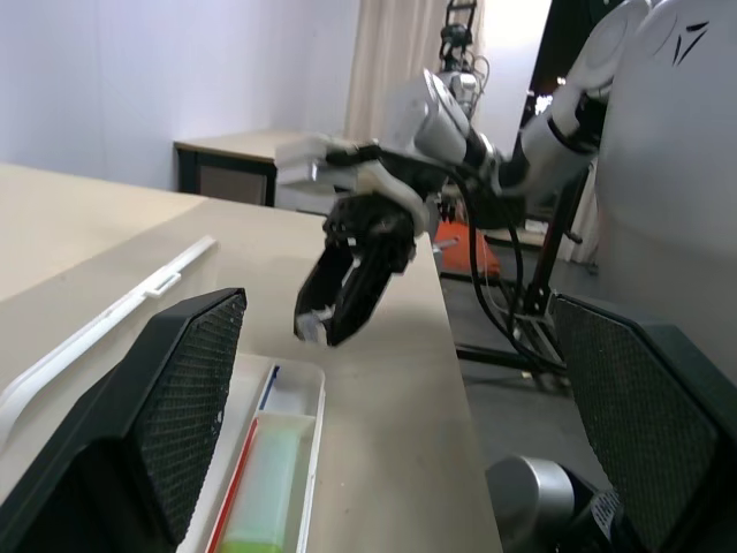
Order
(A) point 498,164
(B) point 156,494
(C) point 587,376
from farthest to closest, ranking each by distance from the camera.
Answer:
(A) point 498,164 → (C) point 587,376 → (B) point 156,494

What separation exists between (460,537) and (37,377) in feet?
0.70

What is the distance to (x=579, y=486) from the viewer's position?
0.41m

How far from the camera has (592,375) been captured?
0.281 feet

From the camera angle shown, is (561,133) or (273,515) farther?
(561,133)

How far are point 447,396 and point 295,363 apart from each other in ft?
0.41

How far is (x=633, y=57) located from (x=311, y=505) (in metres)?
0.36

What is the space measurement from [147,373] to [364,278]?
25.1cm

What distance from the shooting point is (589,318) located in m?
0.09

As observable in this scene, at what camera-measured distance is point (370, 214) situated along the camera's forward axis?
309 millimetres

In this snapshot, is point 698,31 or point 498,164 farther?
point 498,164

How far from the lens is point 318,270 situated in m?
0.34

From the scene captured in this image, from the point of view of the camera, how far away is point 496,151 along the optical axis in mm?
458

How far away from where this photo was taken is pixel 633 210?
0.30 metres

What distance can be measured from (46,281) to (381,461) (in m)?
0.39

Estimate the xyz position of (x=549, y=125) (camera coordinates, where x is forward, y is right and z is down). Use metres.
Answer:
(0.418, 0.169, -0.142)

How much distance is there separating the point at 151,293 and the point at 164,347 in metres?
0.17

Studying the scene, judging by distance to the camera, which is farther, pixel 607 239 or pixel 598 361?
pixel 607 239

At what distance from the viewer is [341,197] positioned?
1.081ft

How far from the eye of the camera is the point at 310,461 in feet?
0.89

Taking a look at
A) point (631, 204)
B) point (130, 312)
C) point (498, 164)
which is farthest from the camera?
point (498, 164)

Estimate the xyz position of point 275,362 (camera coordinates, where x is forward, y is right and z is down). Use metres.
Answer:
(0.360, -0.072, 0.067)

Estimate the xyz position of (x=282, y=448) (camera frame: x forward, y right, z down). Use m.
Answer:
(0.278, -0.052, 0.105)
